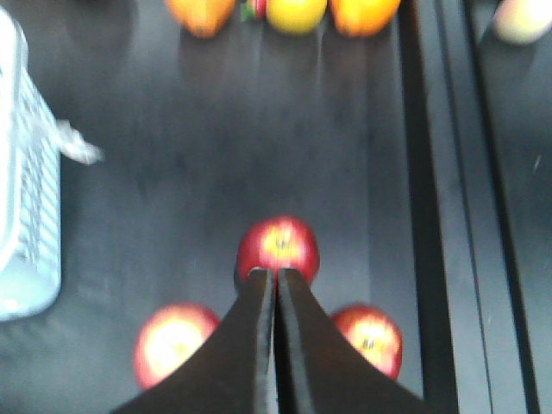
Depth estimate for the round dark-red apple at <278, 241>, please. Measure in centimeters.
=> Maybe 35.9 cm.
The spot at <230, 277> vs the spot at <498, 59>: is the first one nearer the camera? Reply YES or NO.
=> YES.
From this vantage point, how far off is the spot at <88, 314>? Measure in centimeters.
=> The camera is 40.2 cm from the spot at <88, 314>.
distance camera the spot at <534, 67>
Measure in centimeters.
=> It's about 56.3 cm away.
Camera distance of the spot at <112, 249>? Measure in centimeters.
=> The depth is 43.0 cm.
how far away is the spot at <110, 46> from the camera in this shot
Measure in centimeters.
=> Somewhere near 56.1 cm.
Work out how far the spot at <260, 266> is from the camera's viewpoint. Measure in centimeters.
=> Close to 35.7 cm.
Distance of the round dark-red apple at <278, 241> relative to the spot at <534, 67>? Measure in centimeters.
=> The distance is about 44.1 cm.
